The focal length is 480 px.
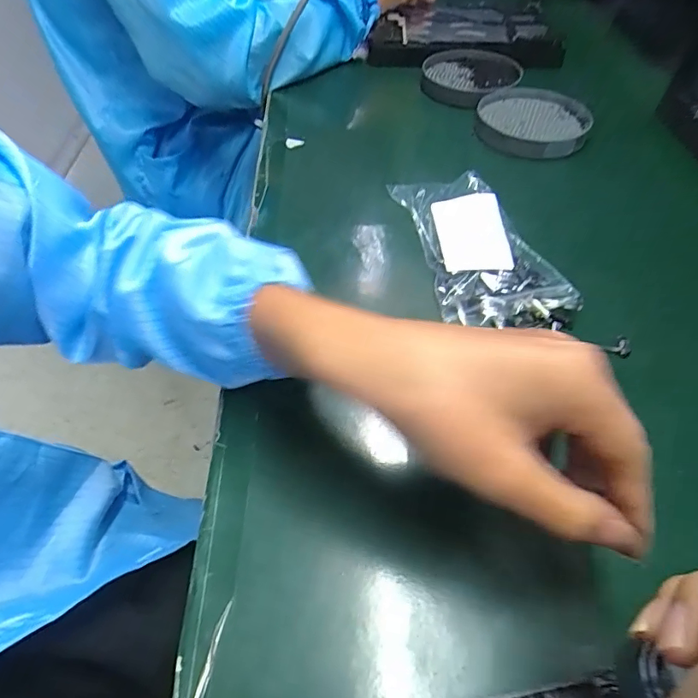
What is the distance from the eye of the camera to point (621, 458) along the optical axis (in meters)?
0.181

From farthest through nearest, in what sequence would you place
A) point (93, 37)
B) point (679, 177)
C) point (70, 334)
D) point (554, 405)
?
point (93, 37) → point (679, 177) → point (70, 334) → point (554, 405)

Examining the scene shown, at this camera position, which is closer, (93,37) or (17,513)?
(17,513)

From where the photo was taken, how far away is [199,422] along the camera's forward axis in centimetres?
118.5

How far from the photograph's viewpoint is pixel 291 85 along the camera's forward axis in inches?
22.60

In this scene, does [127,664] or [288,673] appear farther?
[127,664]

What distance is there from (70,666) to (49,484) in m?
0.096

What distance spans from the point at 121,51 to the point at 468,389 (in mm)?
674

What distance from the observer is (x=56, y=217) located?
265mm

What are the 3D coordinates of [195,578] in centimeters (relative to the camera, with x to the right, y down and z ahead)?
(-7.3, 10.9, 23.0)

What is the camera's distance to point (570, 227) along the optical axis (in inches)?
21.52

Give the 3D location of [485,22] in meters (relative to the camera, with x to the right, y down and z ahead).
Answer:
(0.197, -0.471, 0.698)

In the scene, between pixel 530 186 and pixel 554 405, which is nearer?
pixel 554 405

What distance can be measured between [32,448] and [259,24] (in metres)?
0.504

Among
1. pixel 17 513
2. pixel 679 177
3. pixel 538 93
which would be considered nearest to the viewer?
pixel 17 513

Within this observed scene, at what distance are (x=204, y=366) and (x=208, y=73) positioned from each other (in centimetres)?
44.2

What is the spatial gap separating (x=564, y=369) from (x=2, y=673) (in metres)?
0.293

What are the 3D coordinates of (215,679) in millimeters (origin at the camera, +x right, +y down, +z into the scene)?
(-56, 139, 204)

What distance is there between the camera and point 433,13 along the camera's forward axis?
671mm

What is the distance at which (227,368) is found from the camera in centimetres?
26.7

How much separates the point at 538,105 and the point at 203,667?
589 millimetres

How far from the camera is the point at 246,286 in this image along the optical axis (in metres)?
0.239

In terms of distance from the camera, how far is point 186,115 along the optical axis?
0.673 m
